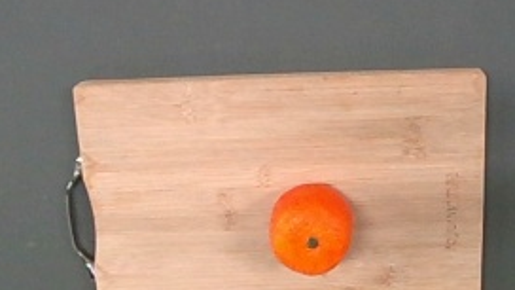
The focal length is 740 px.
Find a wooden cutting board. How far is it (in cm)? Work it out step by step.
Position in the image: (182, 177)
Edges: (93, 216), (483, 203)
Size in the image = sqrt((483 - 93)^2 + (216 - 203)^2) = 390 px
Real size: about 32.5 cm
Depth = focal length * real size / size in the image = 740 * 32.5 / 390 = 61.7 cm
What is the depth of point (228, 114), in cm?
59.3
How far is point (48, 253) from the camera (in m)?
0.632
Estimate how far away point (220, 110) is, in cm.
59.2
